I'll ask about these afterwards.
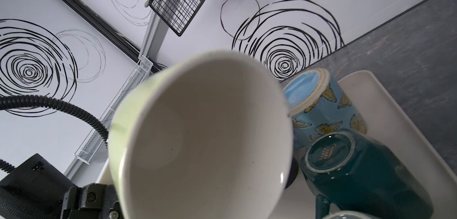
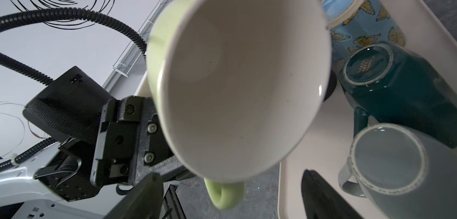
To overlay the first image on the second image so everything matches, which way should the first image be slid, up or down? up
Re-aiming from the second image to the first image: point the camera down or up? up
